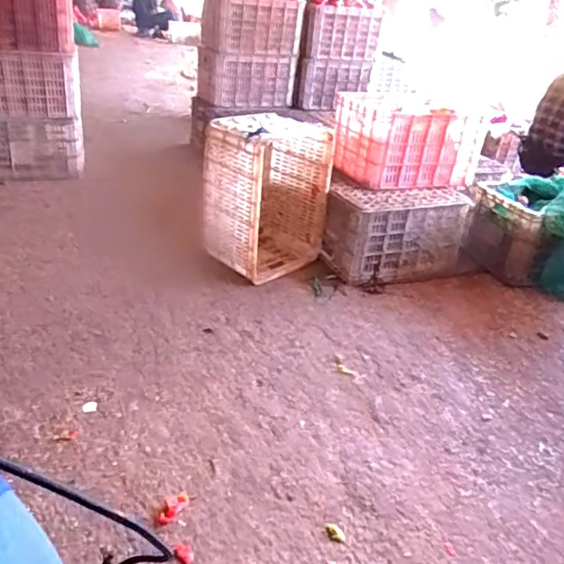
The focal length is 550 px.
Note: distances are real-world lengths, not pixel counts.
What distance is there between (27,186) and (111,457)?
1447mm

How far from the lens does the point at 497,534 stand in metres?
1.098

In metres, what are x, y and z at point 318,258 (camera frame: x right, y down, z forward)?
(0.131, -0.087, 1.975)

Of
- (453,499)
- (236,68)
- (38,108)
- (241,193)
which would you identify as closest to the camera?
(453,499)

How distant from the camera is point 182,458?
1169 mm

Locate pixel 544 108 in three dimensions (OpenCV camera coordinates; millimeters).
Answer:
(1228, -813, 2511)

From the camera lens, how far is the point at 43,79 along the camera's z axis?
2172 mm

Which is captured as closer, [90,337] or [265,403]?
[265,403]

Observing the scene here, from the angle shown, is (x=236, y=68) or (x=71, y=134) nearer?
(x=71, y=134)

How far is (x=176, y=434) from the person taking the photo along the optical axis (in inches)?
48.08

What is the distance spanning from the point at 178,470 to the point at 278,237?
1.075m

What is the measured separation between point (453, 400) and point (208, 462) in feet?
2.129

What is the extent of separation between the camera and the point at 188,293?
1695mm

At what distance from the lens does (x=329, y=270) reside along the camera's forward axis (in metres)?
1.902

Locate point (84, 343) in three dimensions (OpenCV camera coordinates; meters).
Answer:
(-0.518, 0.160, 1.439)

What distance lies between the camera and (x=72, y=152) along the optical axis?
2356 millimetres

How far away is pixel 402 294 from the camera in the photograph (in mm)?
1832

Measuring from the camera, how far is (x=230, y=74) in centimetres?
262.8

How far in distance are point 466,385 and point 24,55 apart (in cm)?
200.8

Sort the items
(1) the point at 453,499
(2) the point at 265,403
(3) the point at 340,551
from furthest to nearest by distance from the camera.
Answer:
(2) the point at 265,403, (1) the point at 453,499, (3) the point at 340,551

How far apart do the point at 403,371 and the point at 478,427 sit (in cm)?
23.5

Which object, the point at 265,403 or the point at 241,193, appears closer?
the point at 265,403

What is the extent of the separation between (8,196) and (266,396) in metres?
1.450
